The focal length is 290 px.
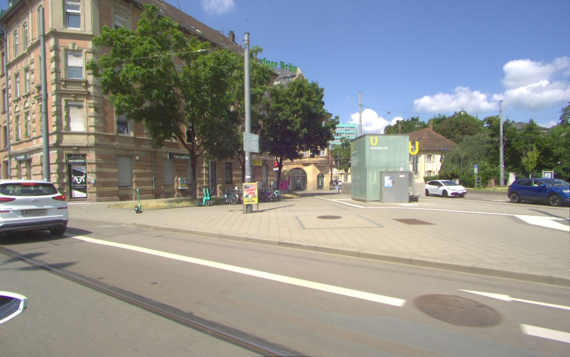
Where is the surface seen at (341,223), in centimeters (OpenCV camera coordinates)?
(180, 123, 937)

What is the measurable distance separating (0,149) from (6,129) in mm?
2246

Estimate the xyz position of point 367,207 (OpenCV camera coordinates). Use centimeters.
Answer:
(400, 111, 1412)

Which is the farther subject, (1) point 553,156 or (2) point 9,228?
(1) point 553,156

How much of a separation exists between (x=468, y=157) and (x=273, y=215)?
50.8 meters

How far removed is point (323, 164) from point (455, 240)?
42.0m

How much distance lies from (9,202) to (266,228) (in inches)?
255

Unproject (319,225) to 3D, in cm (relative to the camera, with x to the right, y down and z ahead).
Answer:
(106, 125, 909)

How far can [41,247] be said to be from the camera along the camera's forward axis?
6.98 metres

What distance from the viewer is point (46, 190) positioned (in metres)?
8.47

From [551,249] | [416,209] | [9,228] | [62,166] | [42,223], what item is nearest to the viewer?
[551,249]

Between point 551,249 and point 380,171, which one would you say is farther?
point 380,171

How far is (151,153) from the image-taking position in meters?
25.0

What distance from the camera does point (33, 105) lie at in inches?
935

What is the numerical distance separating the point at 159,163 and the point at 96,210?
36.5 ft

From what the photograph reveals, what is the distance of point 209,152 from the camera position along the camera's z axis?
24615mm

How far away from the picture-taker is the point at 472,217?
428 inches

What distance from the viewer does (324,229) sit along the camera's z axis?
27.9 ft

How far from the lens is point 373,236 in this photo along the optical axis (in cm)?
741

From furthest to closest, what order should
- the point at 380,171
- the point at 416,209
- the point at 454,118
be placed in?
the point at 454,118
the point at 380,171
the point at 416,209

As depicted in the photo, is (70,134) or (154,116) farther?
(70,134)

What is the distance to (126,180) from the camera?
23.5m

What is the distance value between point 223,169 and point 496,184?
42100mm
